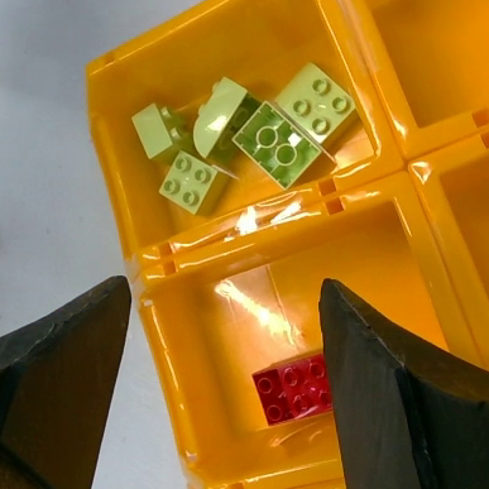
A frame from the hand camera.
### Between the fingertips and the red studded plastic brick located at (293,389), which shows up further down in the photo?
the red studded plastic brick located at (293,389)

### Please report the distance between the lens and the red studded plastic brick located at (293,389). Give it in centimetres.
28.2

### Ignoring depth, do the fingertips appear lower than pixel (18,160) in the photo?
yes

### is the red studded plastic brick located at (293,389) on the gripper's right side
yes

